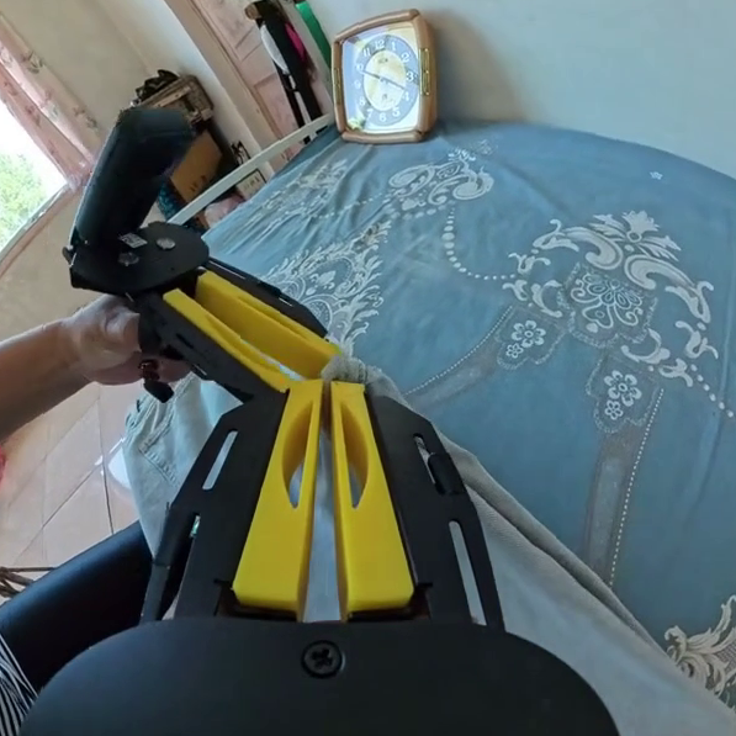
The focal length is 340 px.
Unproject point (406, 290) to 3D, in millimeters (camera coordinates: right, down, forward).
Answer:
(71, -141, 625)

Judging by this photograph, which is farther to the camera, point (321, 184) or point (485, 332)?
point (321, 184)

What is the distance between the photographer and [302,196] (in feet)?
3.606

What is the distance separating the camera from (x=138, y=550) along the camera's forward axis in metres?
0.411

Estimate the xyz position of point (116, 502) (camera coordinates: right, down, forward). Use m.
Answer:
(-1.427, 0.758, 1.539)

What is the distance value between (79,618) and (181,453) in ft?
1.034

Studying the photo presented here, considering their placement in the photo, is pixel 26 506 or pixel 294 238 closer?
pixel 294 238

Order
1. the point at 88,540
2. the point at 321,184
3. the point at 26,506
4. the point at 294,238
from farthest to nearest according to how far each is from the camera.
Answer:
1. the point at 26,506
2. the point at 88,540
3. the point at 321,184
4. the point at 294,238

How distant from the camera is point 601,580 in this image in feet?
0.828

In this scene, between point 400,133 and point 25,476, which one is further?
point 25,476

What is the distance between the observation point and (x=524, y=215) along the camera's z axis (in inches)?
25.67

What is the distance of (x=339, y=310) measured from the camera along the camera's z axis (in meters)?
0.654

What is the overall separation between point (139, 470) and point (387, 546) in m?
0.599

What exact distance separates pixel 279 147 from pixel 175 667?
159.5 cm

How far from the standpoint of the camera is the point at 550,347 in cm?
45.8

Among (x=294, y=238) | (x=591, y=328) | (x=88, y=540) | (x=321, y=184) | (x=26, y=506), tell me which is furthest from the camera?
(x=26, y=506)

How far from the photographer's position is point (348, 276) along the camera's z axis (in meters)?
0.711

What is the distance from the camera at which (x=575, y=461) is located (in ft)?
1.165

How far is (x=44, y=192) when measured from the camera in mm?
2274

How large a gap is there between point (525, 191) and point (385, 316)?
46.8cm

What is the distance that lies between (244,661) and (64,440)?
3380 millimetres

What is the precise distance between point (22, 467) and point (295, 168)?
376.5 cm

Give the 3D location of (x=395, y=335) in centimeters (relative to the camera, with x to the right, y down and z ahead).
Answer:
(4.5, -5.3, 56.5)
